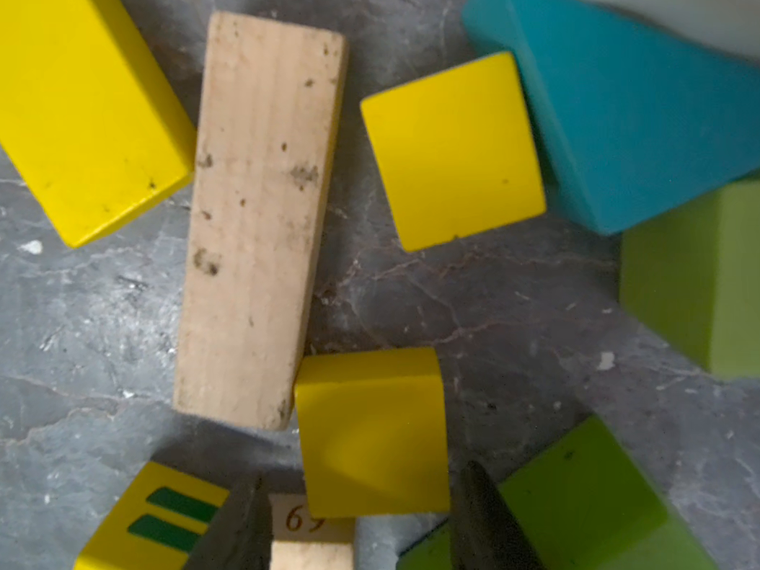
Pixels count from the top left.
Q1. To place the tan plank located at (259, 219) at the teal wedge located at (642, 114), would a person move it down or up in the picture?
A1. Up

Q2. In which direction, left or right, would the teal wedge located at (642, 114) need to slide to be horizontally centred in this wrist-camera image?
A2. Left

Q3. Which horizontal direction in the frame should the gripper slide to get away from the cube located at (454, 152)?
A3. Left

